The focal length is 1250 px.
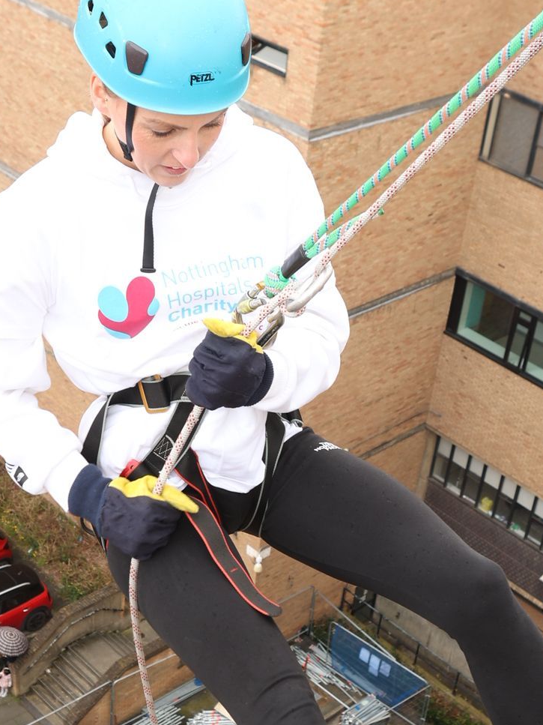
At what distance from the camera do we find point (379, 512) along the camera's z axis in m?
5.90

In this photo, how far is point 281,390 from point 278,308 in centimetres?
56

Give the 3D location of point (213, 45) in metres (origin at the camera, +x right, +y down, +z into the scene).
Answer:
(-0.24, -1.30, 5.23)

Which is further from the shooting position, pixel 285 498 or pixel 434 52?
pixel 434 52

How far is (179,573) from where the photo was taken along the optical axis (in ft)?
18.7

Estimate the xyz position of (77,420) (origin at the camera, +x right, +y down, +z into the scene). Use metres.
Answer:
(-3.65, 1.10, 23.56)

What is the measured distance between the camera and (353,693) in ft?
74.4

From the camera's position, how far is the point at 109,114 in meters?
5.65

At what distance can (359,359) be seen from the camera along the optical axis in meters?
21.2

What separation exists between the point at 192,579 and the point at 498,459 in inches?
687

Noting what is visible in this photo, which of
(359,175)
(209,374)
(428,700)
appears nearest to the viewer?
(209,374)

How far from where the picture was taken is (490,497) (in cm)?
2347

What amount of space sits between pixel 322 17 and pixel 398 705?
12.3m

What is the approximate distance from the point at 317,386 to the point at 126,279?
1.04 meters

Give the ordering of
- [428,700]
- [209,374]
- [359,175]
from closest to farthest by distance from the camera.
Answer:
1. [209,374]
2. [359,175]
3. [428,700]

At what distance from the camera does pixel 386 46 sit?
17.7 meters

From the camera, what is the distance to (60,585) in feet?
80.3

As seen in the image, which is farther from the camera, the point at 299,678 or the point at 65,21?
the point at 65,21

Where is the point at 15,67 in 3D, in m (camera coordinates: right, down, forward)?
(-4.38, -5.03, 21.83)

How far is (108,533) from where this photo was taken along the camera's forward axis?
567cm

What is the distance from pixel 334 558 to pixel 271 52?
12.7m

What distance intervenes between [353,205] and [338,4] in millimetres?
12453
